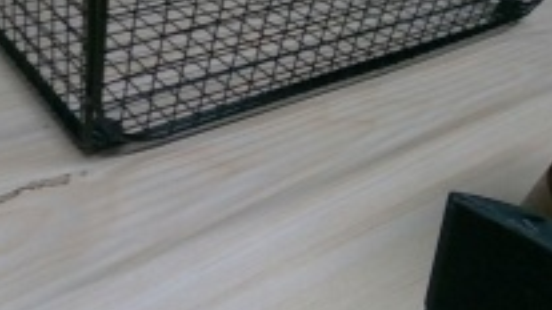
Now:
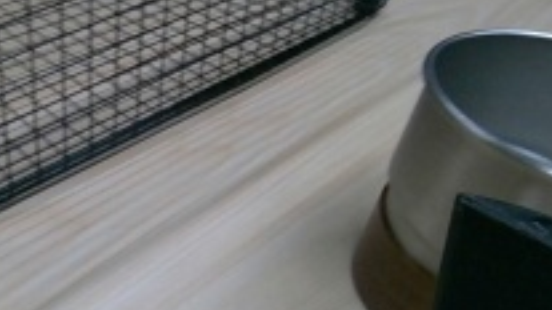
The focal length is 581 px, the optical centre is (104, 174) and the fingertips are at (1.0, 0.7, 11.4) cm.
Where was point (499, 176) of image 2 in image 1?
out of view
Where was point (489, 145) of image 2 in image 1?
out of view
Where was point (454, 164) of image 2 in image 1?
out of view
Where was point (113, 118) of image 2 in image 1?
[264, 79]
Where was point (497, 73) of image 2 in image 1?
out of view
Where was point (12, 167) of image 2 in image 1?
[169, 108]
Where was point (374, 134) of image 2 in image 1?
[519, 129]
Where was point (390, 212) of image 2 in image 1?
out of view
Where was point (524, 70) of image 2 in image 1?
out of view
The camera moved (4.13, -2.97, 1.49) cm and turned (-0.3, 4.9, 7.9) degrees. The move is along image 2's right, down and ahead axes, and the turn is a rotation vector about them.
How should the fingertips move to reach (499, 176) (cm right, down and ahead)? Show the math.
Match in image 1: out of view, so can't triangulate
Estimated depth ≈ 13.9 cm
Right of the camera ≈ 9.6 cm
Down from the camera ≈ 0.0 cm
From the fingertips = (right, down, depth) − fingertips = (9.6, 0.0, 13.9) − (1.0, 0.7, 11.4) = (8.6, -0.7, 2.5) cm
Between the fingers? no
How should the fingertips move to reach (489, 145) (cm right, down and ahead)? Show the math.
Match in image 1: out of view, so can't triangulate
Estimated depth ≈ 13.8 cm
Right of the camera = (x − centre x) × depth / focal length = (489 − 104) × 13.8 / 581 = 9.1 cm
Down from the camera = (y − centre y) × depth / focal length = (145 − 174) × 13.8 / 581 = -0.7 cm
From the fingertips = (right, down, depth) − fingertips = (9.1, -0.7, 13.8) − (1.0, 0.7, 11.4) = (8.1, -1.4, 2.4) cm
Between the fingers? no
